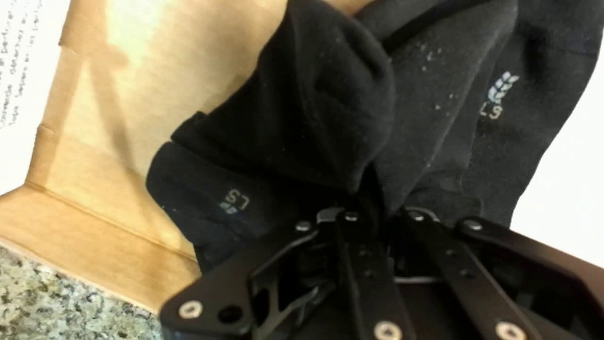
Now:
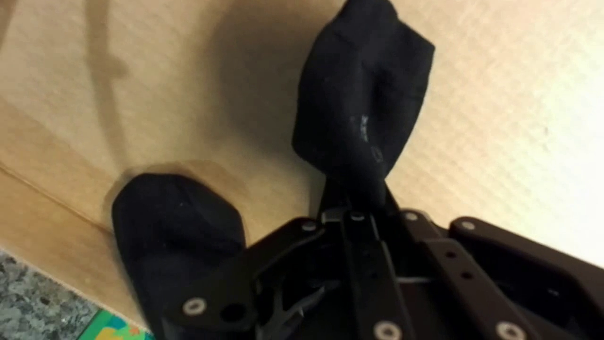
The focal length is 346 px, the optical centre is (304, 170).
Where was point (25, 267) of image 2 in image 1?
[101, 303]
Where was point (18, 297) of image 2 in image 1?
[96, 335]
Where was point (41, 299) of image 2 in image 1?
[119, 333]
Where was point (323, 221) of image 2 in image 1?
on the gripper
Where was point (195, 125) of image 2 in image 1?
hidden
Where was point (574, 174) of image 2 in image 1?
out of view
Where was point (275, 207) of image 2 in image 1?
hidden
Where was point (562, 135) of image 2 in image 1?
out of view
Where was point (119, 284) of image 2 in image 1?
hidden
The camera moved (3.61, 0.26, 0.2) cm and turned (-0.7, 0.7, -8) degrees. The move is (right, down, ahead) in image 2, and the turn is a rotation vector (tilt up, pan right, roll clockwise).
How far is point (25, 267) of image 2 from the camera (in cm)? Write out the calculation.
In image 1: (101, 303)
Lens distortion: small
Corrected for the turn = (101, 303) rotated by (0.7, -0.7, 8) degrees = (80, 269)
Disparity in x = 80 - 25 = 55 px
Pixels from centre = 80 - 304 = -224 px
Depth = (focal length × move right - pixels from centre × move ahead) / disparity = (346 × 3.61 - (-224) × 0.2) / 55 = (1249.06 - (-44.8)) / 55 = 1293.86 / 55 = 23.5 cm
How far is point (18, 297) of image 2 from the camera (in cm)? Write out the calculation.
In image 1: (96, 335)
Lens distortion: small
Corrected for the turn = (96, 335) rotated by (0.7, -0.7, 8) degrees = (71, 300)
Disparity in x = 71 - 18 = 53 px
Pixels from centre = 71 - 304 = -233 px
Depth = (focal length × move right - pixels from centre × move ahead) / disparity = (346 × 3.61 - (-233) × 0.2) / 53 = (1249.06 - (-46.6)) / 53 = 1295.66 / 53 = 24.4 cm
